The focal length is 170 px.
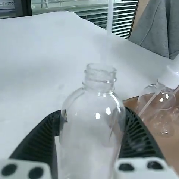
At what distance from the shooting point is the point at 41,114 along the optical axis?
0.28m

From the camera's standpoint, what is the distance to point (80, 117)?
109 mm

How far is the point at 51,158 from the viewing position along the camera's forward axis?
9.1 centimetres

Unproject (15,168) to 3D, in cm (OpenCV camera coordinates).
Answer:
(-3.2, 3.3, 7.2)

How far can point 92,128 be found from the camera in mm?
109

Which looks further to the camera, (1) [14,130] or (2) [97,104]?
(1) [14,130]

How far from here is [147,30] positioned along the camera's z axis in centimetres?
51.0

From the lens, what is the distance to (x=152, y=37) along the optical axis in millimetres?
504

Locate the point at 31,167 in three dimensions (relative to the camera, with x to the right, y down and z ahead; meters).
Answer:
(-0.025, 0.033, 0.073)

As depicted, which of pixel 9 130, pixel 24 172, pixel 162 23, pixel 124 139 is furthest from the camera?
pixel 162 23

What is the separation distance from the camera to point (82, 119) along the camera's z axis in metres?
0.11

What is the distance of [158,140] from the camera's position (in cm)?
26.7

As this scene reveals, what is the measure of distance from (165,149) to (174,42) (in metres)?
0.33

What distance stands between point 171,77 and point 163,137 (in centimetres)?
14.1

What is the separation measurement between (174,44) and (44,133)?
18.70 inches

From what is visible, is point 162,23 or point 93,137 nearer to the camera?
point 93,137

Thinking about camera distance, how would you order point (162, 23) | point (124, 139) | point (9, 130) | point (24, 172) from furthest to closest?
point (162, 23) → point (9, 130) → point (124, 139) → point (24, 172)

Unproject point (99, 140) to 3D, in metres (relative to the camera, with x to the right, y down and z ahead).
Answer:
(0.006, 0.034, 0.112)

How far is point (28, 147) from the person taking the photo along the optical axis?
0.09 metres

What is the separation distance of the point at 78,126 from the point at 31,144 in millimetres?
30

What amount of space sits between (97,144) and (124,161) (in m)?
0.04

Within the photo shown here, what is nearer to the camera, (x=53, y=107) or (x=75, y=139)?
(x=75, y=139)
